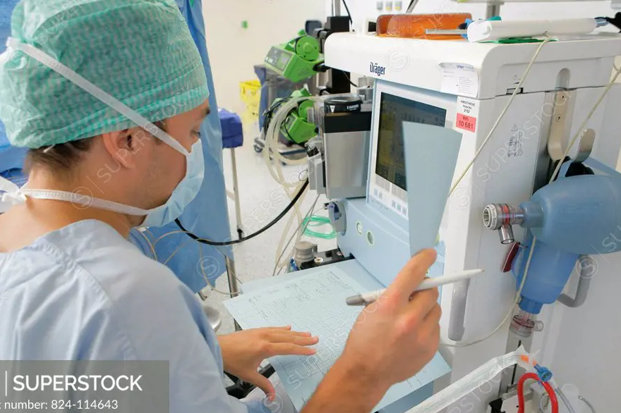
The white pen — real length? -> 13.1 cm
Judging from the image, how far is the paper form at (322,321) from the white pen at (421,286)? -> 30.7 cm
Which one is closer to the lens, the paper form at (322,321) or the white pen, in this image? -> The white pen
